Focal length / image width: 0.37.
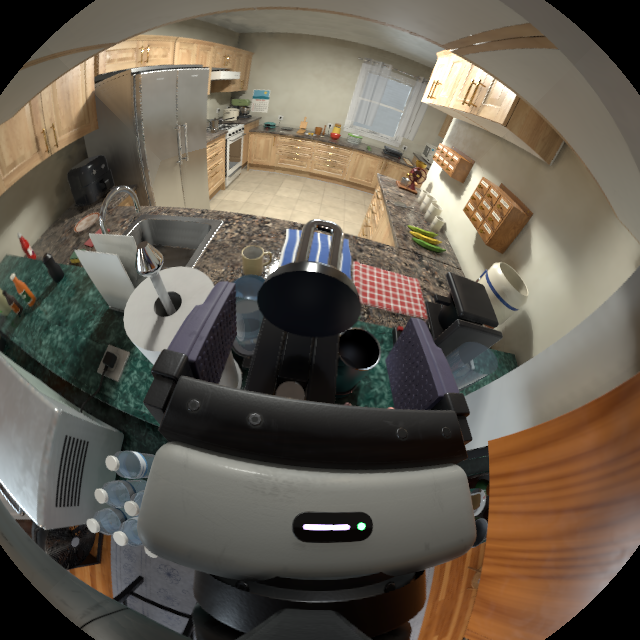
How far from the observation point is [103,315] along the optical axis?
0.492m

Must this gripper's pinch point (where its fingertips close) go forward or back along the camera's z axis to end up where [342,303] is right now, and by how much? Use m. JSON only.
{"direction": "forward", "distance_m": 0.105}

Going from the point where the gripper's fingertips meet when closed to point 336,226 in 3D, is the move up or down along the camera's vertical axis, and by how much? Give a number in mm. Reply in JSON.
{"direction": "up", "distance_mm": 115}

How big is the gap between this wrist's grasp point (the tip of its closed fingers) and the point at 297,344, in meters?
0.195

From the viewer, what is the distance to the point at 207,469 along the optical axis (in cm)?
4.4

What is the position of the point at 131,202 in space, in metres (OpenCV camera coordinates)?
(-1.376, -0.858, 1.179)

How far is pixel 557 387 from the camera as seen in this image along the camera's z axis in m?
0.212

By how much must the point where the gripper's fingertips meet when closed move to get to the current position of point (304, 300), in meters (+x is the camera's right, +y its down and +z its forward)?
(-0.016, -0.023, 0.108)

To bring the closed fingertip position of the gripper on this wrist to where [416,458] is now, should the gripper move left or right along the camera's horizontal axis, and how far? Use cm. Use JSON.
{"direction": "right", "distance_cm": 2.8}

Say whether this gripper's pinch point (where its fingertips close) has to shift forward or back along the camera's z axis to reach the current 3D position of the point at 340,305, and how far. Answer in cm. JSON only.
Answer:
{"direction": "forward", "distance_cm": 10.8}

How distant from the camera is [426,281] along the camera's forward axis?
1.055 metres

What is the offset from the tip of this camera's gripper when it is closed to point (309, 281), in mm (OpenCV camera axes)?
(-9, -39, 81)

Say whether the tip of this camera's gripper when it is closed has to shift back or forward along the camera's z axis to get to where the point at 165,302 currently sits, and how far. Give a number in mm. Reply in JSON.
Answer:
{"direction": "forward", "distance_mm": 109}

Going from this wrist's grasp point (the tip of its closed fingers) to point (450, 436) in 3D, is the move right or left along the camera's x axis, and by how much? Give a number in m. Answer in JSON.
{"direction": "right", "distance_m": 0.044}

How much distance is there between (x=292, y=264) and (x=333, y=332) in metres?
0.114

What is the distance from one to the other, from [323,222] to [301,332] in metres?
0.141

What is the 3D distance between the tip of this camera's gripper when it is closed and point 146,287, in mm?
270

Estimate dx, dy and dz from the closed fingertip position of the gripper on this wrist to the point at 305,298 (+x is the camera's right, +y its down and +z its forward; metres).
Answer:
(-0.015, -0.025, 0.105)

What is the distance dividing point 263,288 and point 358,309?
99mm

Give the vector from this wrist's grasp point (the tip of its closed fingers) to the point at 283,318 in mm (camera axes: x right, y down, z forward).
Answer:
(-43, -5, 146)
